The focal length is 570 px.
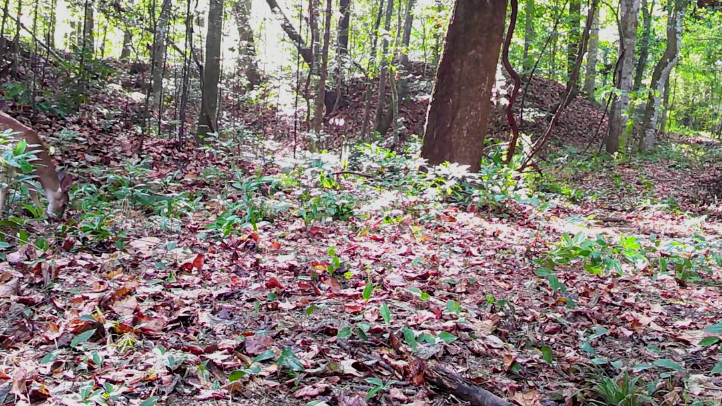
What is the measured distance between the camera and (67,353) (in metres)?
2.54

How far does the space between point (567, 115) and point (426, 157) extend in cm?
1060

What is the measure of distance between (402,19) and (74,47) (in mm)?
7283

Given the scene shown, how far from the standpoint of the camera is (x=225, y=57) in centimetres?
1323

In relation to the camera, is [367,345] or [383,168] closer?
[367,345]

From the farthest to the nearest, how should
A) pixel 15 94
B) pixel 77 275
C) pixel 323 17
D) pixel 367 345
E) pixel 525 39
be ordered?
pixel 525 39, pixel 323 17, pixel 15 94, pixel 77 275, pixel 367 345

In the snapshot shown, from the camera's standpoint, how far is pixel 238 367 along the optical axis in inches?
98.7

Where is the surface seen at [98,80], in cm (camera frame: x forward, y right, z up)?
(1145, -522, 244)

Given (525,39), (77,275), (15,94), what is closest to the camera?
(77,275)

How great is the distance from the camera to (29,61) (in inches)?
432

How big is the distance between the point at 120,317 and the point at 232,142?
609 cm

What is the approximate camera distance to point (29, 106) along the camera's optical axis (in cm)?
887

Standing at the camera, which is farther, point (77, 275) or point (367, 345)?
point (77, 275)

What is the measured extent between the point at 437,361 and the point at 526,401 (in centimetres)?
45

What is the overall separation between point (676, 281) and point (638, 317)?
95 centimetres

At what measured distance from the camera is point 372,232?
205 inches

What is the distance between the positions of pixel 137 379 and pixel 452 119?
5.48 metres

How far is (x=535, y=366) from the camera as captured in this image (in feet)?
9.24

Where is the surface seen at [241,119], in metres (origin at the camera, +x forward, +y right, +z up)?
(14.95, -3.10, 2.17)

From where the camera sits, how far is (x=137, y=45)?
1198 cm

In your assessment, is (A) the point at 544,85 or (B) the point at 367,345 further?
(A) the point at 544,85

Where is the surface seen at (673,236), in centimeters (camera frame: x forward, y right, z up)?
(573, 314, -33)

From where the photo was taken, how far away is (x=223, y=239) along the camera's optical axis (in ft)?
15.2
